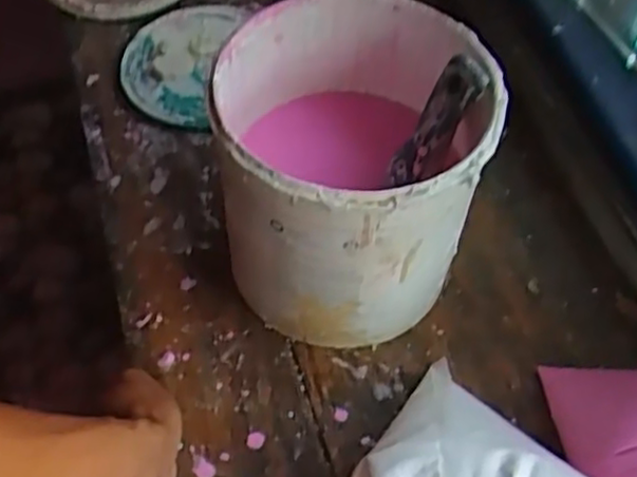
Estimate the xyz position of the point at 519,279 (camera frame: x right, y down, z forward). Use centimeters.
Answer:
(16.0, 3.3, 61.0)

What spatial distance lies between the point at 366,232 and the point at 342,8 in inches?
6.95

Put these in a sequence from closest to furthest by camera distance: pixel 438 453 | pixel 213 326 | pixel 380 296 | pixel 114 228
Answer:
pixel 438 453 → pixel 380 296 → pixel 213 326 → pixel 114 228

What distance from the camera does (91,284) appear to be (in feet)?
4.963

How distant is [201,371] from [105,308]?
1045 millimetres

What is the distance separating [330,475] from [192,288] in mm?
184

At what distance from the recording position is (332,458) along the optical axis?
52.0cm

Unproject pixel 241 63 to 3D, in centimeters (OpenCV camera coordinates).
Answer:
(-5.2, -11.7, 50.7)

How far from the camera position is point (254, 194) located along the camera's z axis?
0.452 meters

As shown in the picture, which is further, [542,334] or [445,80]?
[542,334]

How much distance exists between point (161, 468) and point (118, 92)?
0.389 meters

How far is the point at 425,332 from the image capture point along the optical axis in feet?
1.904

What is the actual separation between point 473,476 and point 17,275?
4.247 ft

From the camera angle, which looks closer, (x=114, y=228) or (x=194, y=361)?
(x=194, y=361)

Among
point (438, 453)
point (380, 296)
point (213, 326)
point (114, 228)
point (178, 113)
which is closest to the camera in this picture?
point (438, 453)

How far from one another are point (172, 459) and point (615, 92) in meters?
0.478

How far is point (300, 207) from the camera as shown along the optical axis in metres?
0.431

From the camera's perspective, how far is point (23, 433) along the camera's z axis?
0.356m

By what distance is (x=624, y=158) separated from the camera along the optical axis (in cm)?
65.2

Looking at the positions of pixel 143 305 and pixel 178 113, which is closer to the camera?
pixel 143 305

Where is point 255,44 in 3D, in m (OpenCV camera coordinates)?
(-0.043, -0.132, 0.516)

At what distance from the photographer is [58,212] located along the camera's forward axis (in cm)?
155.4

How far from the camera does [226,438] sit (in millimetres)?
528
